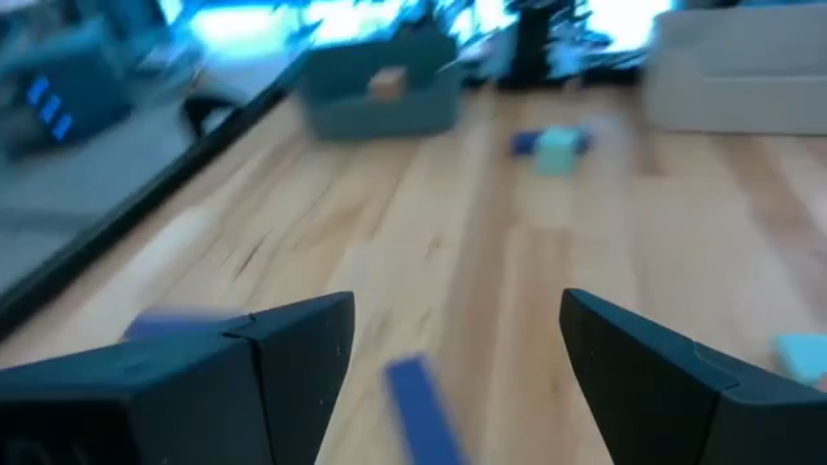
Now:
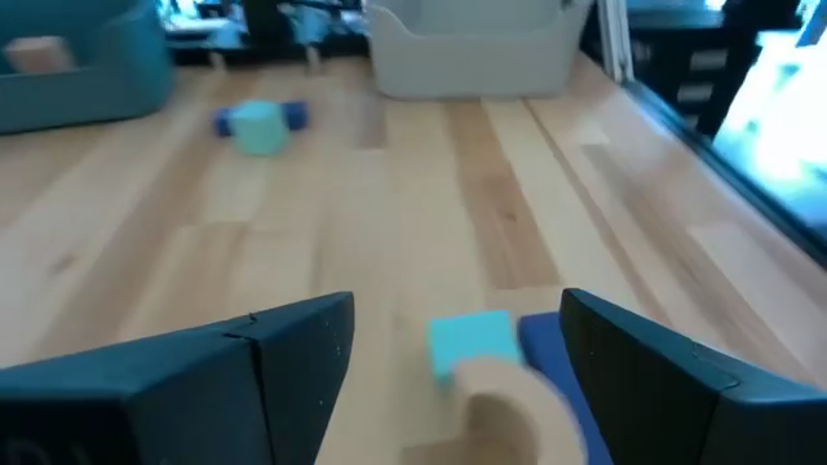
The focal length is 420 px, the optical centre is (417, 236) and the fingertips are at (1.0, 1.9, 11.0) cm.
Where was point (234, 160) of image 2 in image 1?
[532, 177]
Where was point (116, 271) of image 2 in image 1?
[477, 258]
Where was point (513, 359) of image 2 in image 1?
out of view
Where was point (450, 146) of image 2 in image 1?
[732, 179]
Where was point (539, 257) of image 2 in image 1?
out of view
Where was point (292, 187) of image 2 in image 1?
[593, 205]
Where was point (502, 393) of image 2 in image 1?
out of view
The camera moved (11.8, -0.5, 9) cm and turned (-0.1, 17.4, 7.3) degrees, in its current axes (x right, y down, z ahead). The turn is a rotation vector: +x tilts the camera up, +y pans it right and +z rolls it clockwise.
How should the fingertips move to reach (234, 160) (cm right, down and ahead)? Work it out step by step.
Same point in image 1: (532, 177)
Lens distortion: small
Corrected for the turn = (532, 177) rotated by (0.1, -17.4, -7.3) degrees = (394, 172)
Parallax in x = 394 − 234 = 160 px
Pixels from centre = 394 − 417 = -23 px
Depth = (focal length × move right − pixels from centre × move ahead) / parallax = (420 × 11.8 − (-23) × 9) / 160 = (4956 − (-207)) / 160 = 5163 / 160 = 32.3 cm
Right of the camera = (x − centre x) × depth / focal length = (234 − 417) × 32.3 / 420 = -14.1 cm
Down from the camera = (y − centre y) × depth / focal length = (160 − 236) × 32.3 / 420 = -5.8 cm
Offset = (right, down, depth) − fingertips = (-14.1, -5.8, 32.3) − (1.0, 1.9, 11.0) = (-15.1, -7.7, 21.3) cm
If I closed now, would that point be between the fingertips? no
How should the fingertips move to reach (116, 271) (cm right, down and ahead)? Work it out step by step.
Same point in image 1: (477, 258)
Lens distortion: small
Corrected for the turn = (477, 258) rotated by (0.1, -17.4, -7.3) degrees = (351, 258)
Parallax in x = 351 − 116 = 235 px
Pixels from centre = 351 − 417 = -66 px
Depth = (focal length × move right − pixels from centre × move ahead) / parallax = (420 × 11.8 − (-66) × 9) / 235 = (4956 − (-594)) / 235 = 5550 / 235 = 23.6 cm
Right of the camera ≈ -17.1 cm
Down from the camera ≈ 2.0 cm
Offset = (right, down, depth) − fingertips = (-17.1, 2.0, 23.6) − (1.0, 1.9, 11.0) = (-18.1, 0.1, 12.6) cm
If I closed now, would that point be between the fingertips? no
